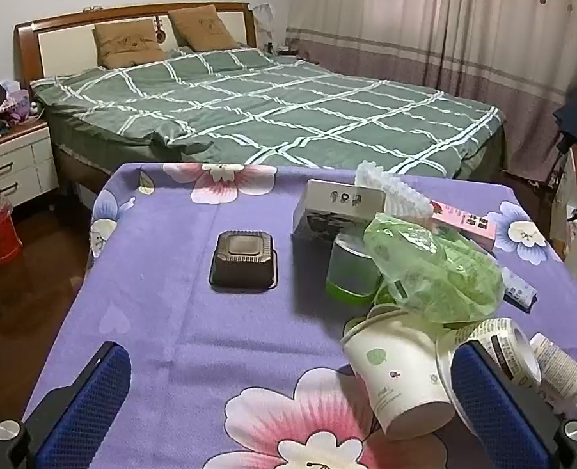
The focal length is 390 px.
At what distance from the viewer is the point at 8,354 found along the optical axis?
3.677 ft

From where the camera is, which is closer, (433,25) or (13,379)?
(13,379)

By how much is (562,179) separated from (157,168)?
2048 mm

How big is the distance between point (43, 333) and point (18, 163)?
2.993 feet

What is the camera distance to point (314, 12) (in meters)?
3.189

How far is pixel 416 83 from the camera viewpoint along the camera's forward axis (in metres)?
2.953

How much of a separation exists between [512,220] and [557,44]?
267.6 centimetres

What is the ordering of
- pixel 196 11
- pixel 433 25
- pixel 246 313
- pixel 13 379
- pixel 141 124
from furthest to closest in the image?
pixel 433 25 → pixel 196 11 → pixel 141 124 → pixel 13 379 → pixel 246 313

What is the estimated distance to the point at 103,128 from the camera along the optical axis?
56.69 inches

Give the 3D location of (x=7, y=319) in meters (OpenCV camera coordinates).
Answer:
(-1.118, 0.336, 1.254)

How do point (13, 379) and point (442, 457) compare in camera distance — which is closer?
point (442, 457)

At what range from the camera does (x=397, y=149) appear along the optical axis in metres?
1.246

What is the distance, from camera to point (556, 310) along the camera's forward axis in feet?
1.263

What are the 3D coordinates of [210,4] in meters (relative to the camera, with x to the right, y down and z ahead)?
(-0.569, -1.700, 2.521)

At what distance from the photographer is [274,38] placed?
3.319 meters

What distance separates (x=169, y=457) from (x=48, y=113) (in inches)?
80.53

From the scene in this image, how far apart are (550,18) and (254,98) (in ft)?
7.584

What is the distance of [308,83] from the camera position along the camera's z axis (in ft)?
7.053

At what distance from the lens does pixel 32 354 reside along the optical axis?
1142mm

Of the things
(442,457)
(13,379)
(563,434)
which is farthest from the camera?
(13,379)

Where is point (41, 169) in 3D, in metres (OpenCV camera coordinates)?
(-1.265, -0.339, 1.715)

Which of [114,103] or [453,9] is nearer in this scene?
[114,103]

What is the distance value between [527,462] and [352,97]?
199.8 cm
